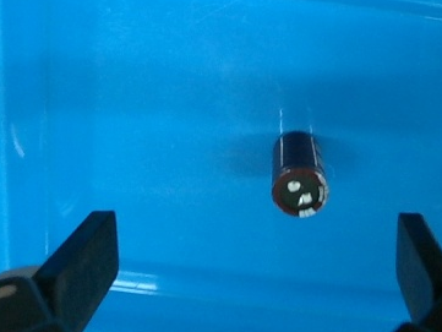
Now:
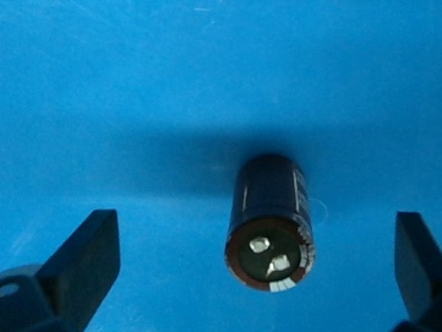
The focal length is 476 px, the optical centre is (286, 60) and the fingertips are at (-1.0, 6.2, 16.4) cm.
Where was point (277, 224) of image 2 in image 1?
[305, 174]
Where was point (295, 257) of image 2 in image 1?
[316, 195]
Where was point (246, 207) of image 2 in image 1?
[284, 163]
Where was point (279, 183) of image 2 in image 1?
[305, 149]
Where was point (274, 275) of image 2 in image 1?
[302, 205]
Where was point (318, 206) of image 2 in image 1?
[329, 168]
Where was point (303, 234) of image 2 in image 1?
[321, 180]
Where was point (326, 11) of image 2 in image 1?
[338, 38]
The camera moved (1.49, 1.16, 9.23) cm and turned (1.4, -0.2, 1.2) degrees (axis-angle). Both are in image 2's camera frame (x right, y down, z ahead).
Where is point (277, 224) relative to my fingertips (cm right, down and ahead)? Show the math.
Same point in image 1: (305, 174)
Lens distortion: small
Corrected for the turn = (305, 174) rotated by (-1.4, 0.2, -1.2) degrees = (309, 186)
Disparity in y = 186 - 224 = -38 px
Pixels from centre = 186 - 60 = 126 px
Depth = (focal length × move down - pixels from centre × move ahead) / disparity = (476 × 1.16 - 126 × 9.23) / (-38) = (552.16 - 1162.98) / (-38) = -610.82 / (-38) = 16.1 cm
Right of the camera = (x - centre x) × depth / focal length = (277 - 286) × 16.1 / 476 = -0.3 cm
Down from the camera = (y - centre y) × depth / focal length = (224 - 60) × 16.1 / 476 = 5.5 cm
Offset = (right, down, depth) - fingertips = (-0.3, 5.5, 16.1) - (-1.0, 6.2, 16.4) = (0.7, -0.7, -0.3) cm
Would the fingertips close on that exact spot? yes
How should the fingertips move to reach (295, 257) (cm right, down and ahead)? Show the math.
Same point in image 1: (316, 195)
Lens distortion: small
Corrected for the turn = (316, 195) rotated by (-1.4, 0.2, -1.2) degrees = (321, 207)
Disparity in y = 207 - 257 = -50 px
Pixels from centre = 207 - 60 = 147 px
Depth = (focal length × move down - pixels from centre × move ahead) / disparity = (476 × 1.16 - 147 × 9.23) / (-50) = (552.16 - 1356.81) / (-50) = -804.65 / (-50) = 16.1 cm
Right of the camera = (x - centre x) × depth / focal length = (295 - 286) × 16.1 / 476 = 0.3 cm
Down from the camera = (y - centre y) × depth / focal length = (257 - 60) × 16.1 / 476 = 6.7 cm
Offset = (right, down, depth) - fingertips = (0.3, 6.7, 16.1) - (-1.0, 6.2, 16.4) = (1.3, 0.5, -0.3) cm
Would the fingertips close on that exact spot? yes
